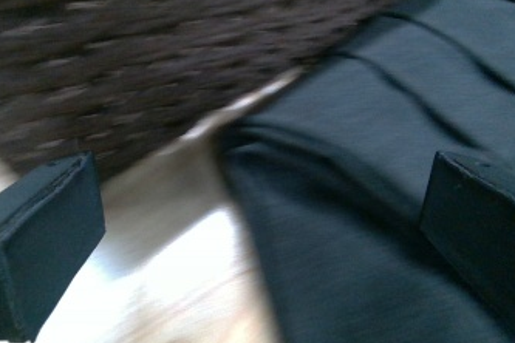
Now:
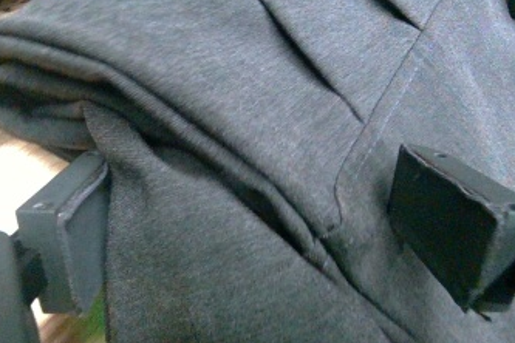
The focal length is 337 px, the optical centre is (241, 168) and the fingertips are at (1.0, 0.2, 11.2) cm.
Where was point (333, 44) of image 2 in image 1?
[468, 115]
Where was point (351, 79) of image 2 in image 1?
[489, 139]
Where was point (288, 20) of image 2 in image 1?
[431, 103]
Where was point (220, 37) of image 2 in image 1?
[385, 121]
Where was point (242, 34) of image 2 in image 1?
[398, 116]
